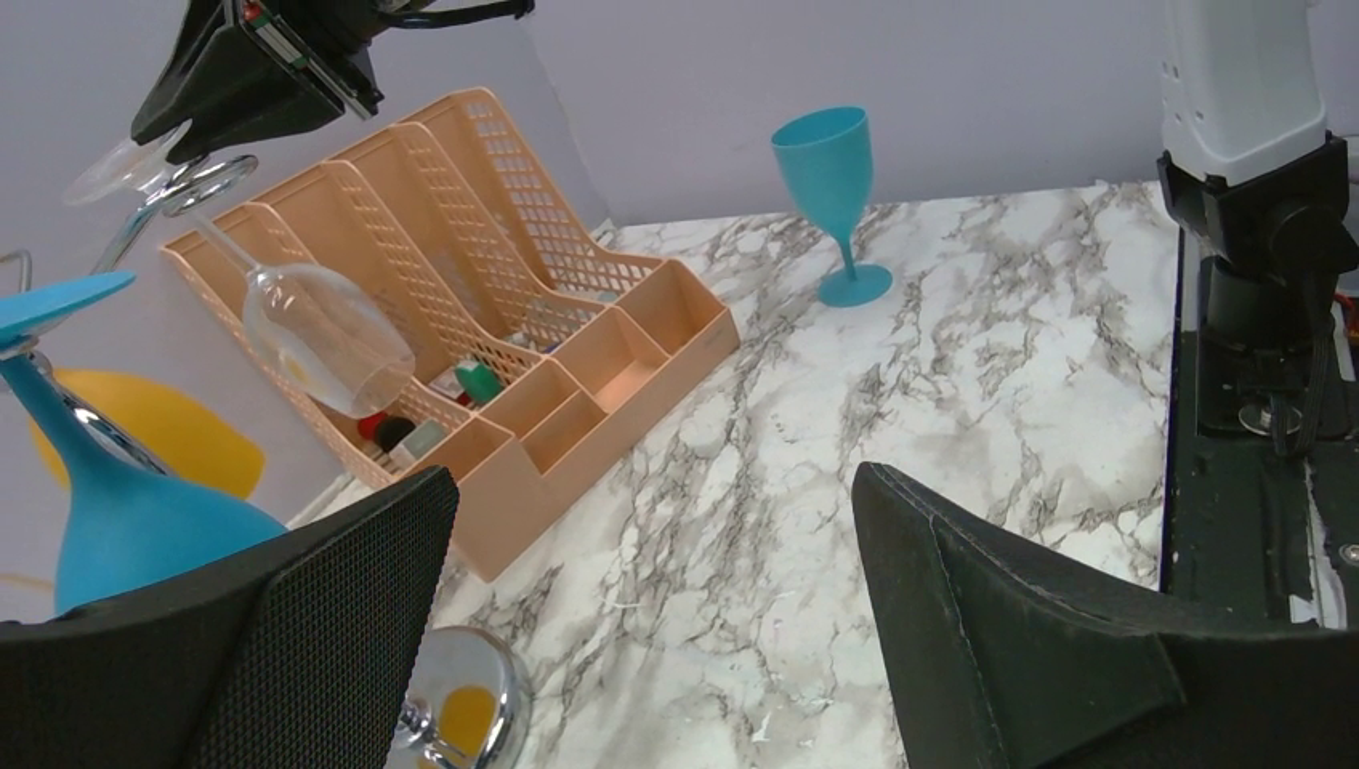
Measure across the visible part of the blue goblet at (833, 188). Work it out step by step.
Physical size ≈ 18.2 cm
Edges: (815, 113), (862, 303)
Apparent size = sqrt((862 - 815)^2 + (303 - 113)^2) = 196 px
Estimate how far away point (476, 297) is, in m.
0.815
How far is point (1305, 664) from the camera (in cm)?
4.5
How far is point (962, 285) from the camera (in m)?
0.637
